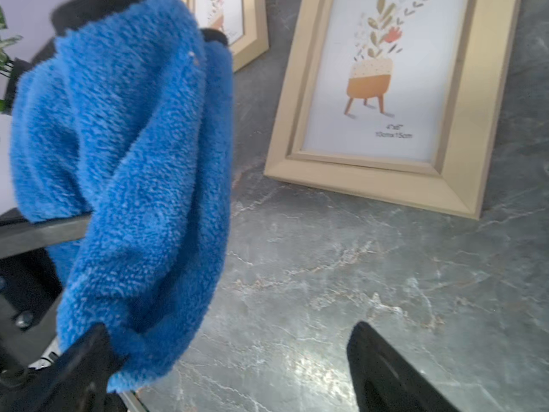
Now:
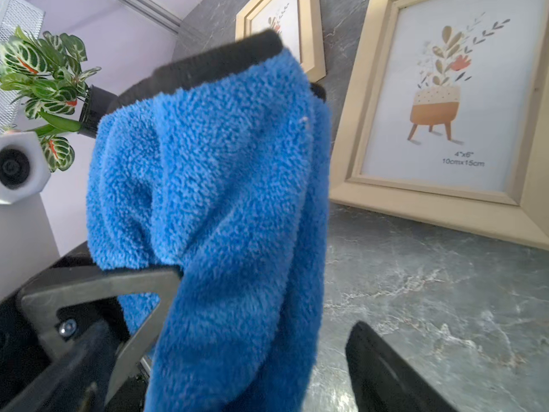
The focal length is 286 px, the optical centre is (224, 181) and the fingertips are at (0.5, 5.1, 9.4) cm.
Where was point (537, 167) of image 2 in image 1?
[457, 138]
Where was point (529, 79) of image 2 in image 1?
[452, 51]
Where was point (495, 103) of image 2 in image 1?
[422, 76]
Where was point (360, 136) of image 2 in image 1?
[300, 111]
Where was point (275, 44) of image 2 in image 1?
out of view
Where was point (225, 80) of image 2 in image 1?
[109, 19]
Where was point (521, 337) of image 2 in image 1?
[440, 300]
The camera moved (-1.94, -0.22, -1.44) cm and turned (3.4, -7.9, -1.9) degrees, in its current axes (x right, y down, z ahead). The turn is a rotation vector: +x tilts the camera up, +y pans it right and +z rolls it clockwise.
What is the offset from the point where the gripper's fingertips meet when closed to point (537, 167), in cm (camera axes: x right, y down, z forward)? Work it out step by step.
Same point in image 1: (457, 138)
Lens distortion: small
With the camera's turn undone = (457, 138) rotated by (-3.4, 7.9, 1.9) degrees = (531, 160)
Parallax in y = 160 - 167 = -7 px, too small to triangulate
Depth: about 16.6 cm
Right of the camera = (x - centre x) * depth / focal length = (537 - 224) * 16.6 / 286 = 18.2 cm
Down from the camera = (y - centre y) * depth / focal length = (167 - 181) * 16.6 / 286 = -0.8 cm
From the fingertips = (right, down, depth) - fingertips = (18.2, -0.8, 16.6) - (0.5, 5.1, 9.4) = (17.7, -5.9, 7.2) cm
Between the fingers? no
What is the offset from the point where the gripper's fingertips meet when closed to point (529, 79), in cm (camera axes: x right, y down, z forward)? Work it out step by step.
Same point in image 1: (452, 51)
Lens distortion: small, but non-square pixels can throw off triangulation
Depth: about 17.8 cm
Right of the camera: about 19.1 cm
Down from the camera: about -5.9 cm
From the fingertips = (right, down, depth) - fingertips = (19.1, -5.9, 17.8) - (0.5, 5.1, 9.4) = (18.6, -11.0, 8.4) cm
Between the fingers? no
